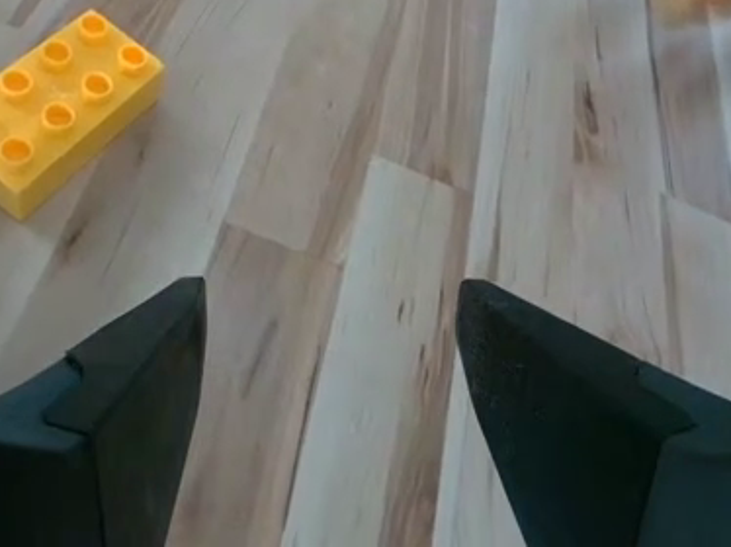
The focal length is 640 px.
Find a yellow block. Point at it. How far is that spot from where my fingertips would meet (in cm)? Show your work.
Where the fingertips would meet: at (345, 311), depth ~ 11.0 cm
Yellow block: at (36, 124), depth ~ 18.1 cm
Forward = object depth - fingertip depth = 18.1 - 11.0 = 7.1 cm
Right of the fingertips ~ -8.2 cm
Down from the fingertips ~ -4.1 cm
Total distance = sqrt(forward**2 + right**2 + down**2) = sqrt(7.1**2 + (-8.2)**2 + (-4.1)**2) = 11.6 cm
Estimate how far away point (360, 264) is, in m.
0.21
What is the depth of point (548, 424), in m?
0.08
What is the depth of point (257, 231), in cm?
20.8
